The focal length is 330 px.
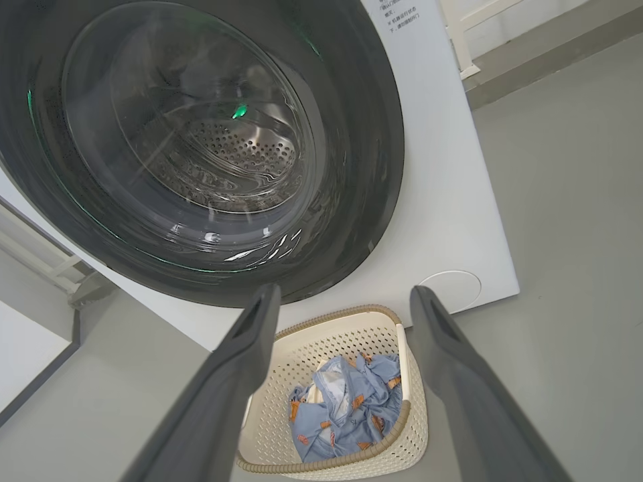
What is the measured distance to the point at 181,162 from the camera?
457 mm

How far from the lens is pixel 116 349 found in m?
1.172

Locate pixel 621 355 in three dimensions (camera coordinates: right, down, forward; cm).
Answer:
(38.8, 14.8, 40.0)

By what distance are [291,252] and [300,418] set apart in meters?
0.276

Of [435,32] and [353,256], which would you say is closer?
[435,32]

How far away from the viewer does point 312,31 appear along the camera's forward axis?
10.90 inches

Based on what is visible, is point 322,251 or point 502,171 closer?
point 322,251

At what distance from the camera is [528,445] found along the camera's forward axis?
2.09 inches

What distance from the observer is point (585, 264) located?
1.665 feet

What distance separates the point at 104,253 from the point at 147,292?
0.116 meters

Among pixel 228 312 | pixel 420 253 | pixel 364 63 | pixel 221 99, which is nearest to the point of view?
pixel 364 63

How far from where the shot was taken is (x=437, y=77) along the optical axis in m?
0.318

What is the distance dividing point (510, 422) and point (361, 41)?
0.953 feet

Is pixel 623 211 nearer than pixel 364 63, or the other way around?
pixel 364 63

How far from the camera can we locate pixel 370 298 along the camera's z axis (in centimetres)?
53.6

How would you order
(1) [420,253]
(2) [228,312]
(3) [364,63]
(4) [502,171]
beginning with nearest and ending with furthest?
(3) [364,63]
(1) [420,253]
(2) [228,312]
(4) [502,171]

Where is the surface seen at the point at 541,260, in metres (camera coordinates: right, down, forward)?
(0.381, 0.035, 0.554)

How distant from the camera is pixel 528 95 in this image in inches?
37.07

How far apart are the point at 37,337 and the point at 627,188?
94.47 inches

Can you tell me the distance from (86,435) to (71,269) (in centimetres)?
117.4

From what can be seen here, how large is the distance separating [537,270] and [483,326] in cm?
13.6

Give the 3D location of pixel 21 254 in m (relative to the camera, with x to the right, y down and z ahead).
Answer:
(-1.581, 0.072, 1.735)

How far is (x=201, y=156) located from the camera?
452 mm
